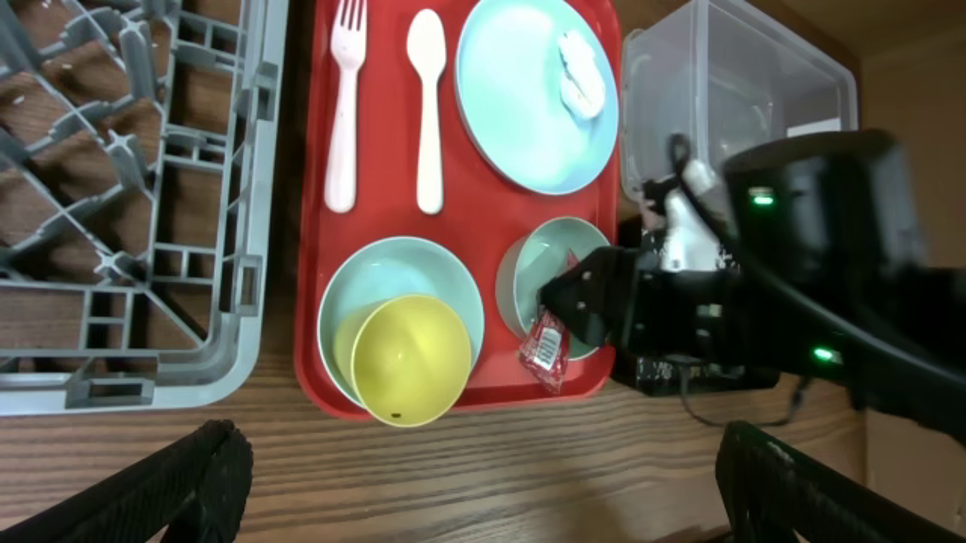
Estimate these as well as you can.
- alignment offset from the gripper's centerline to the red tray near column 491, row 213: 0.6 cm to the right, then 6.7 cm down
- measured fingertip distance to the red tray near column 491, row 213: 33.6 cm
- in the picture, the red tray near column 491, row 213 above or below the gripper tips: above
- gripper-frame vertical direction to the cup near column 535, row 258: down
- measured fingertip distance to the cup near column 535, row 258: 34.6 cm
